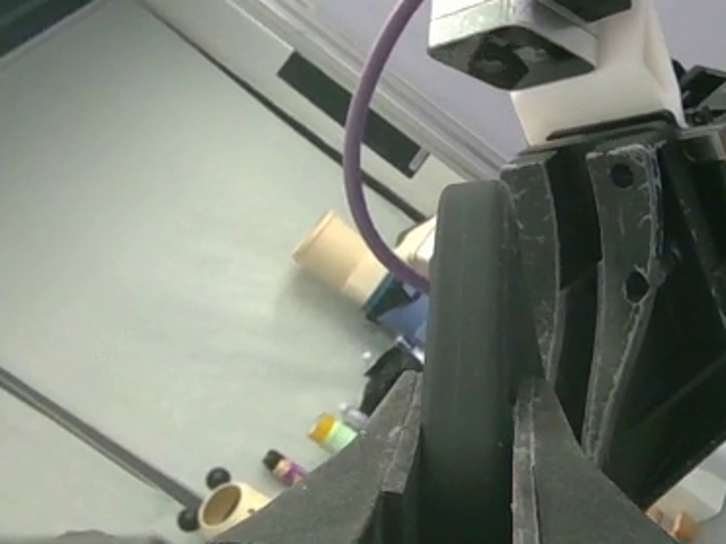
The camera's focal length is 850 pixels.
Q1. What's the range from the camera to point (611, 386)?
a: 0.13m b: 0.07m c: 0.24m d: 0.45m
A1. c

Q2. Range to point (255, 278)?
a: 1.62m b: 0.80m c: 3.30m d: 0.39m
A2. c

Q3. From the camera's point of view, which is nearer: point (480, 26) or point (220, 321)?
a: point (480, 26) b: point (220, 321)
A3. a

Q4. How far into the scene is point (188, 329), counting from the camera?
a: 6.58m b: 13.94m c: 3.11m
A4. c

